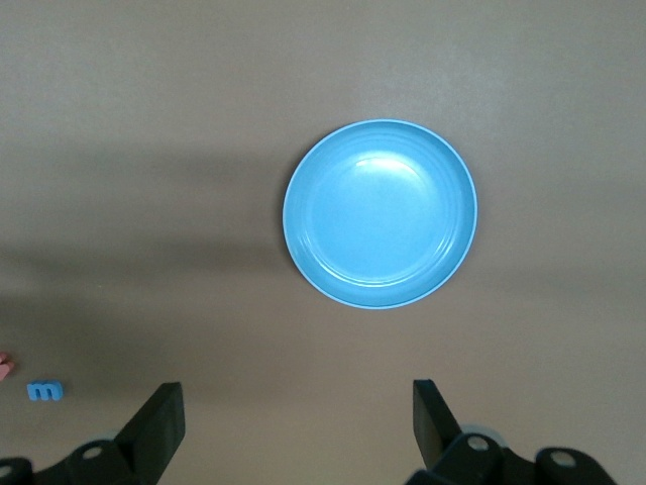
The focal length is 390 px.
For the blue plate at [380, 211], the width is 7.8 in.
